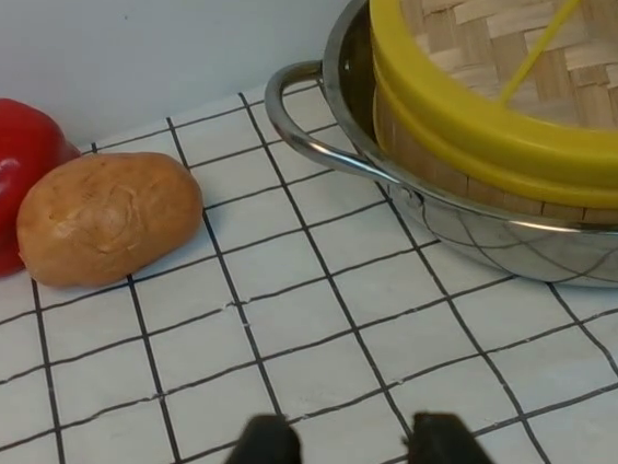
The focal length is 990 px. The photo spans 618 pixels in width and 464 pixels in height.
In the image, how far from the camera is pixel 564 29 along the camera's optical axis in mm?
451

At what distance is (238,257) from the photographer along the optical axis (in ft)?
1.645

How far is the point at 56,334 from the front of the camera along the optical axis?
48.0 cm

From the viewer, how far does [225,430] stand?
425 millimetres

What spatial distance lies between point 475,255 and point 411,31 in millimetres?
111

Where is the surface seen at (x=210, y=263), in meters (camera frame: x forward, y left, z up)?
(0.501, 0.050, -0.016)

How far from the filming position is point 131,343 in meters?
0.469

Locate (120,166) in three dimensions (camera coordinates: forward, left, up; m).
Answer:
(0.481, 0.091, 0.032)

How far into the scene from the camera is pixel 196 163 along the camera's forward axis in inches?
22.11

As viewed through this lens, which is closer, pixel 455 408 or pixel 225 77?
pixel 455 408

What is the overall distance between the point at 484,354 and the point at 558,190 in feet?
0.261

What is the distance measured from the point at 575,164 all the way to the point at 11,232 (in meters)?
0.274

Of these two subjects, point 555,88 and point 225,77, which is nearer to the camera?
point 555,88

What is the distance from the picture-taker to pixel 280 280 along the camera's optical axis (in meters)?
0.486

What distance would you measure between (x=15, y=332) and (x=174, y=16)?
7.85 inches

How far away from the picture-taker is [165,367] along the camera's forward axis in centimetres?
45.6

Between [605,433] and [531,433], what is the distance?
30 millimetres

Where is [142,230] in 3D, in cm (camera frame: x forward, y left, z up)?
(47.6, 8.0, 0.1)

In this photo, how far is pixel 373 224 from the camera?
0.506 metres

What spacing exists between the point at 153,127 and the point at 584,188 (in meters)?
0.276
